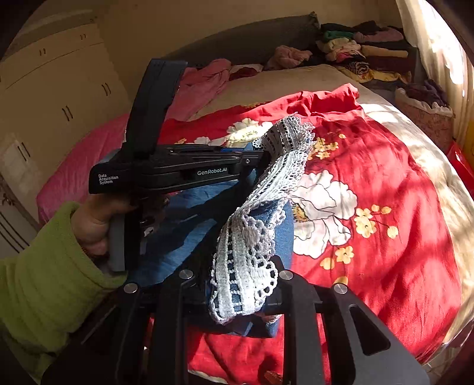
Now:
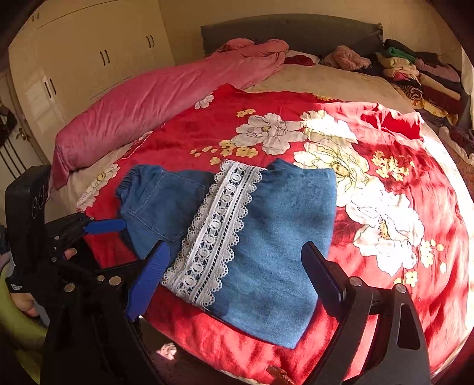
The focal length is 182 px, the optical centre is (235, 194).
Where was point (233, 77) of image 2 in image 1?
[176, 110]
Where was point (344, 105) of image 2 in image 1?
[267, 106]
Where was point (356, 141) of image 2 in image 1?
hidden
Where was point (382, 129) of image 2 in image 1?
[311, 114]
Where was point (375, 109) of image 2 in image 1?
[300, 97]
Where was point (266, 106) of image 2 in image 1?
[197, 132]
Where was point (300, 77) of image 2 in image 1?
[241, 90]
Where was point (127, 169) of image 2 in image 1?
hidden
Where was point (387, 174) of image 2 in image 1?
[311, 156]
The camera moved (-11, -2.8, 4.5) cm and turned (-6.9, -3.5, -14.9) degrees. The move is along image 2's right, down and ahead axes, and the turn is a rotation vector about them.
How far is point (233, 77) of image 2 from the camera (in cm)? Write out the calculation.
Match in image 1: (176, 110)
Lens distortion: too large to triangulate
Estimated depth: about 70.2 cm
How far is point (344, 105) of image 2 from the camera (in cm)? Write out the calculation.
Match in image 1: (267, 106)
Lens distortion: too large to triangulate
Estimated depth: about 38.7 cm
